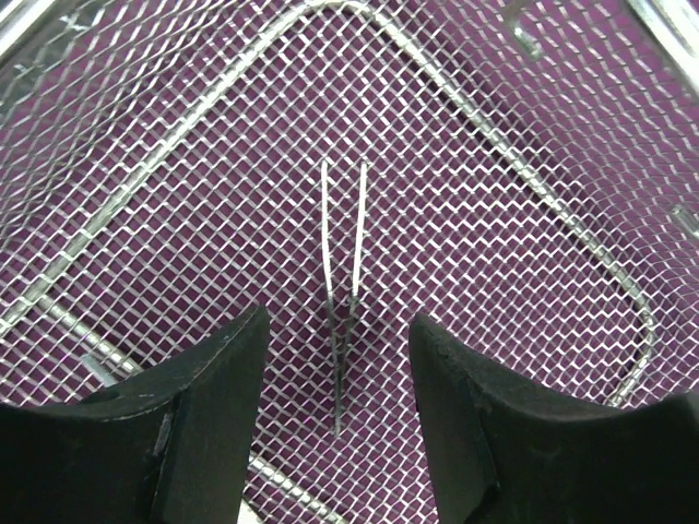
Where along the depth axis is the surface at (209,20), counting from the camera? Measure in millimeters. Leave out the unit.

143

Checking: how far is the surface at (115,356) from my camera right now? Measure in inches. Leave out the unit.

5.9

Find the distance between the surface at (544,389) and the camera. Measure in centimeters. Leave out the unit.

8.1

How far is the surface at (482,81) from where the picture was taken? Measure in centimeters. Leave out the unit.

16.2

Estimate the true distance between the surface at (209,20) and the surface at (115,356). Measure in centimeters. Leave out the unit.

12.1

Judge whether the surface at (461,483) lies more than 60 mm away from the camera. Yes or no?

yes

